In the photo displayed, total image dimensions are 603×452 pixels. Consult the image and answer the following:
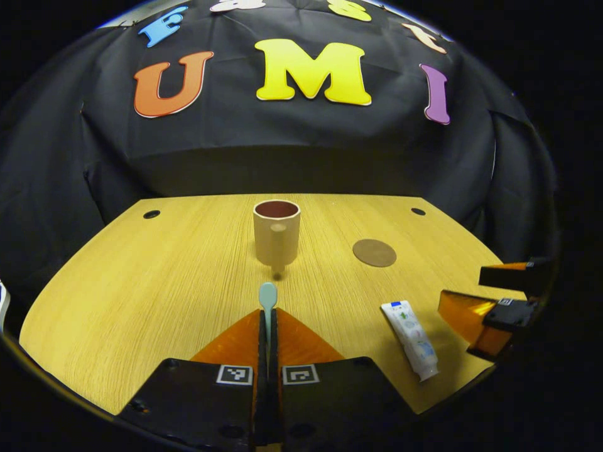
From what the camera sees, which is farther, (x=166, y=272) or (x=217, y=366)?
(x=166, y=272)

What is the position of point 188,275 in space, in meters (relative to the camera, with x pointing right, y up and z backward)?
(-0.180, -0.090, -0.276)

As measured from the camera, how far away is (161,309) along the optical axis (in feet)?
0.671

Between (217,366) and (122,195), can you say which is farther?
(122,195)

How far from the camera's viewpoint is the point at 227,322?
212mm

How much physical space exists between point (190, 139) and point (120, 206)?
15.79 inches

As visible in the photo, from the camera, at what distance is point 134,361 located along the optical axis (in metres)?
0.118

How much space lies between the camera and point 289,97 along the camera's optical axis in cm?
45.3

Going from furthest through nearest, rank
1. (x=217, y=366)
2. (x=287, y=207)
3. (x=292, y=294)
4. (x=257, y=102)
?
(x=257, y=102) > (x=287, y=207) > (x=292, y=294) > (x=217, y=366)

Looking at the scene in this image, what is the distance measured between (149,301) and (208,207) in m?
0.352

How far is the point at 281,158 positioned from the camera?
53.5cm

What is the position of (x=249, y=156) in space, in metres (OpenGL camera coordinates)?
(-0.139, 0.222, -0.518)

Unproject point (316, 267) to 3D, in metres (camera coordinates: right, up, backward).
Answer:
(0.026, -0.078, -0.324)

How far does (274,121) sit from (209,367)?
578mm

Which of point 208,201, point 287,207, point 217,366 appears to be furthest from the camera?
point 208,201

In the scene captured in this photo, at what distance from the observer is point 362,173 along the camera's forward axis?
0.600 meters

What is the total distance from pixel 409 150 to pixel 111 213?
110.6 cm

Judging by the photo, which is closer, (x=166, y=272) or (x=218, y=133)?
(x=166, y=272)

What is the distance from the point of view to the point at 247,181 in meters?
0.561

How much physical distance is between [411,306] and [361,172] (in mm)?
476

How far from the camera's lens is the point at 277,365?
74mm

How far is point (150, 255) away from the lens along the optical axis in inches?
11.88

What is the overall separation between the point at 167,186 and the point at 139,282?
416 millimetres
